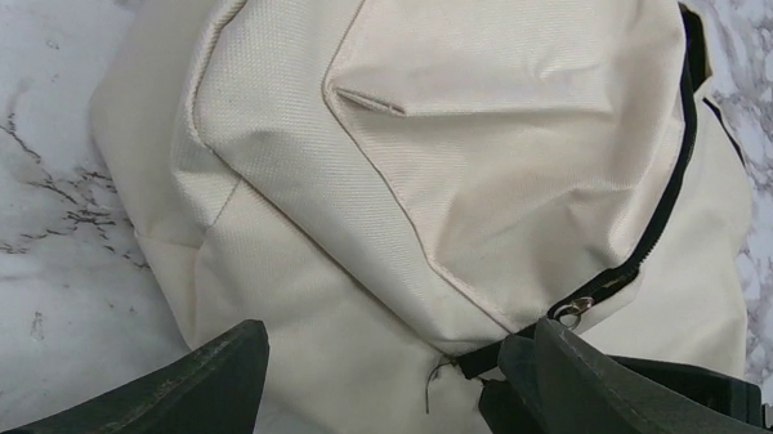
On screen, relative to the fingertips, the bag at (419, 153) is higher.
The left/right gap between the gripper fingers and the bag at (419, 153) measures 0.5 centimeters right.
